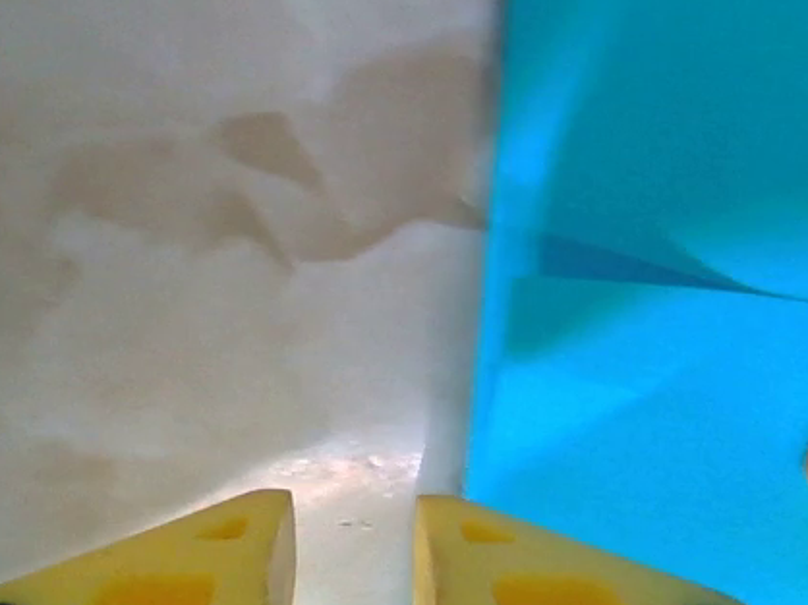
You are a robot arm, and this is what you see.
From the current fingertip position, the creased sheet at (712, 169) is reached by moving 5.4 cm to the right, 3.3 cm up and 4.1 cm forward.
